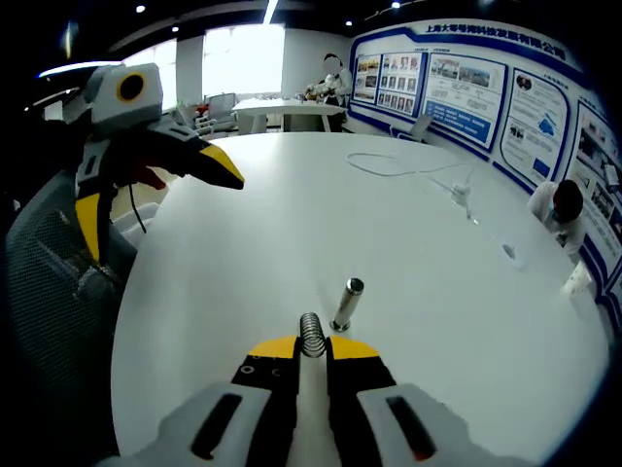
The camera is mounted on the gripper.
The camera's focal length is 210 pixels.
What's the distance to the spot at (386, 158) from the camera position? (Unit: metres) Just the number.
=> 0.522
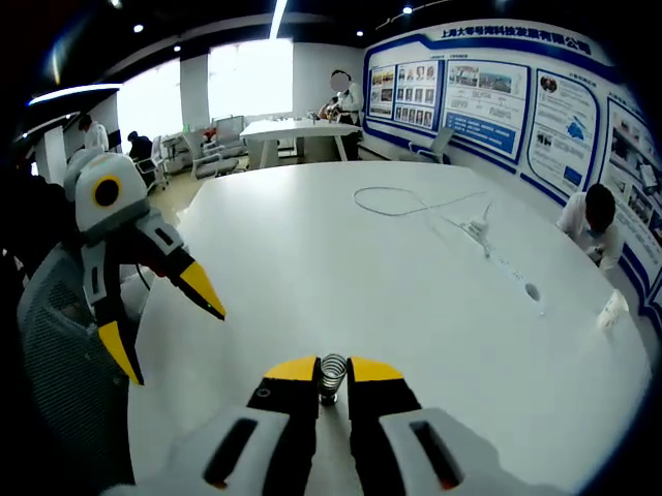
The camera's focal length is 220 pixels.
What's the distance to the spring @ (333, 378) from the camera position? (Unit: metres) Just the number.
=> 0.111
